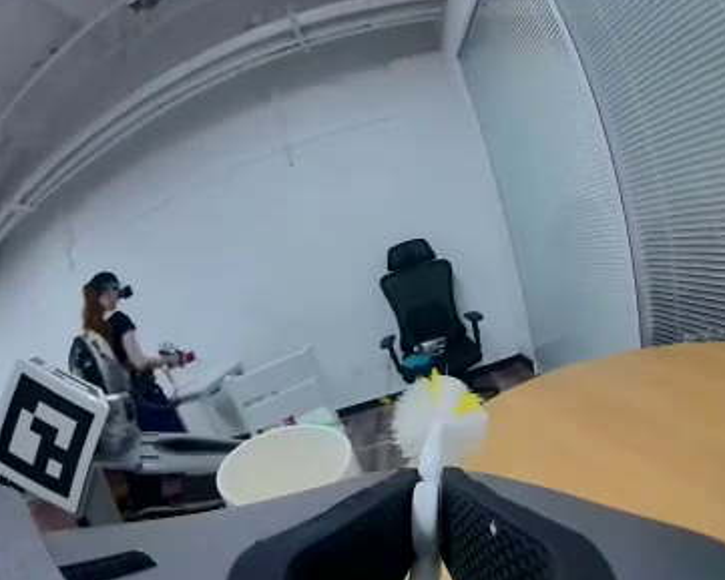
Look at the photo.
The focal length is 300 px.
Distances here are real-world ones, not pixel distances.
The spot at (376, 406) and the spot at (683, 338) are 2.10 meters apart.
From the viewpoint of this photo, the spot at (376, 406) is 2.33 meters away.
As the crow flies, the spot at (673, 376) to the spot at (398, 87) is 2.47 meters.
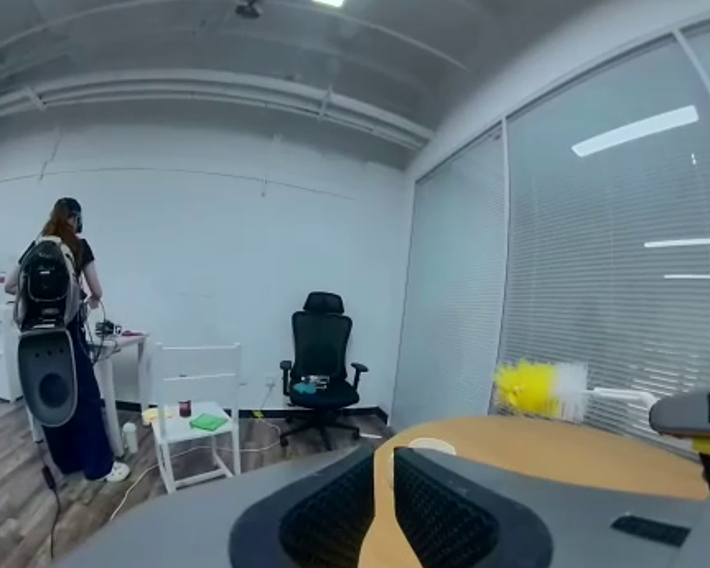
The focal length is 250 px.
The spot at (442, 354) and the spot at (272, 257) are 1.60 meters apart.
From the viewpoint of this photo, the spot at (269, 196) is 2.20 meters away.
As the crow flies, the spot at (386, 386) to the spot at (414, 104) is 3.04 meters.
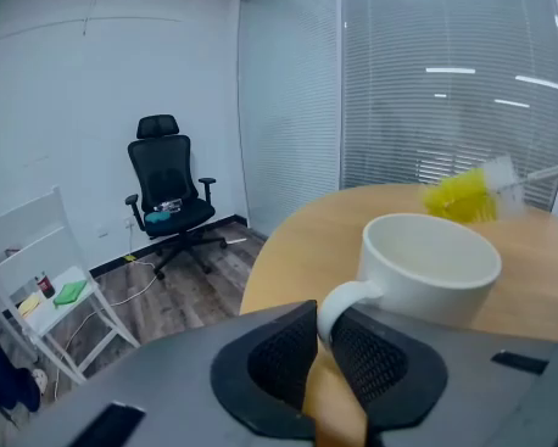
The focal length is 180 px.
The spot at (458, 77) and the spot at (194, 146) are 1.94 meters apart.
From the viewpoint of this photo, the spot at (194, 146) is 1.62 meters away.
As the crow flies, the spot at (219, 233) to the spot at (400, 144) is 1.79 meters.
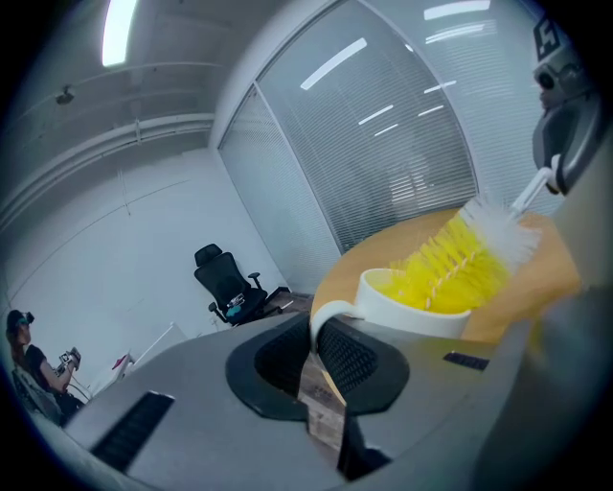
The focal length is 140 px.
The spot at (337, 151) and the spot at (265, 129) are 0.74 meters apart.
From the viewpoint of this photo, the spot at (261, 128) is 1.11 meters away.
As the crow flies, the spot at (261, 128) to the spot at (251, 263) is 1.64 meters.
